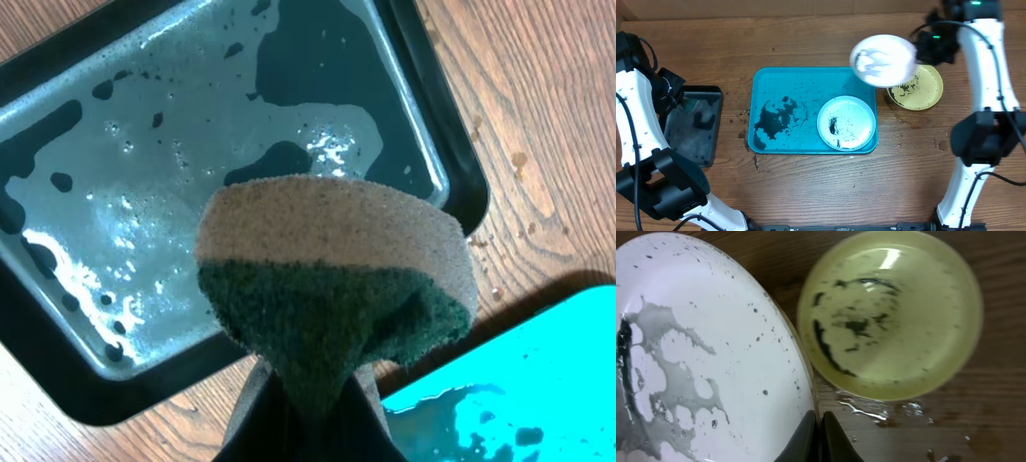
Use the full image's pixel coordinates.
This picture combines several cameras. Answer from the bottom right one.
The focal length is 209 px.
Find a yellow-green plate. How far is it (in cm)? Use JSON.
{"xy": [892, 314], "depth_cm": 23.0}
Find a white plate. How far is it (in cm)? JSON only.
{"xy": [700, 359], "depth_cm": 12.4}
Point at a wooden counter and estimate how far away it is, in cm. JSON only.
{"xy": [994, 423], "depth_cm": 23.9}
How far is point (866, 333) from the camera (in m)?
0.24
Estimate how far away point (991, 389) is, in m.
0.23
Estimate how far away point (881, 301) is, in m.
0.23
